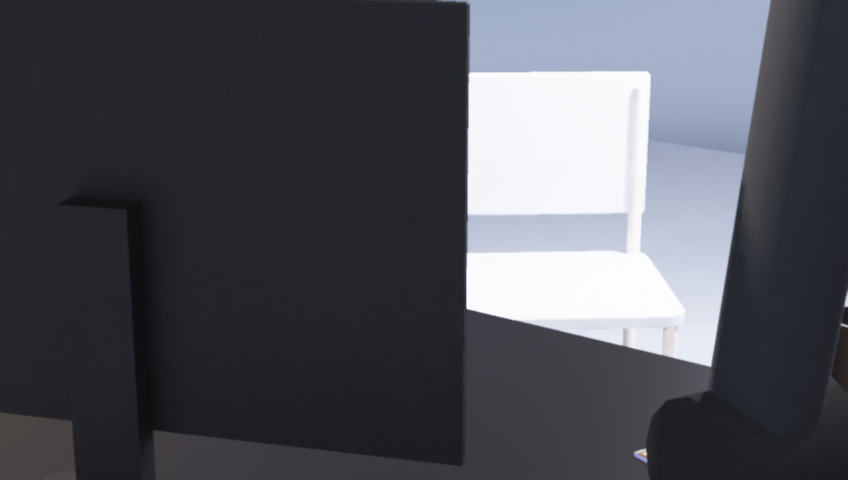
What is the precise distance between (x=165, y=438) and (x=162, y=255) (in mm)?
320

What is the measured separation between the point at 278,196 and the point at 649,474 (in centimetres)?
32.6

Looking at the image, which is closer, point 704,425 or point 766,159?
point 766,159

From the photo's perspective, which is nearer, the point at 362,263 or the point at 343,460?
the point at 362,263

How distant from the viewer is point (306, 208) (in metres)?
1.08

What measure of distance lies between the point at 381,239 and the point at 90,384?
0.836 ft

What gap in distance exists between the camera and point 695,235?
198.13 inches

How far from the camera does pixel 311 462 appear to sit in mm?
1337

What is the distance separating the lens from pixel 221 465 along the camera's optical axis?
52.37 inches

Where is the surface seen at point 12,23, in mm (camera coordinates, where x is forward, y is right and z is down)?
(1100, -300, -158)

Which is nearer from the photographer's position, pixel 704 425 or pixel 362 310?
pixel 704 425

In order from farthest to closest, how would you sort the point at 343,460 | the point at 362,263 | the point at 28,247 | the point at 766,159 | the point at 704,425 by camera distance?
1. the point at 343,460
2. the point at 28,247
3. the point at 362,263
4. the point at 704,425
5. the point at 766,159

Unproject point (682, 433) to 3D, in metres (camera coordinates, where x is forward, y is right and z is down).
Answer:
(1.008, 0.173, 0.129)

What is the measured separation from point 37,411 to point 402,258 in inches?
13.16

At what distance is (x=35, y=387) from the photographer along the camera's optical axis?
3.873 ft

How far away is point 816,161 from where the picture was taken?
2.980 ft

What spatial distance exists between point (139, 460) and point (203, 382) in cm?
7.7

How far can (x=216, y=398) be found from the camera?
1.14 meters

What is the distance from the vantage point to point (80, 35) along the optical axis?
108.8cm

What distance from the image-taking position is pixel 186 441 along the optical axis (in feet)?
4.53

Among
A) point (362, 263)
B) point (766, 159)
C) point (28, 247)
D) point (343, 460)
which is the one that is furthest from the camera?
point (343, 460)

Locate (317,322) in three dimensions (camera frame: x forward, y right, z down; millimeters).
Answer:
(1100, -78, 60)

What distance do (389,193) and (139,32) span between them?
0.699 feet
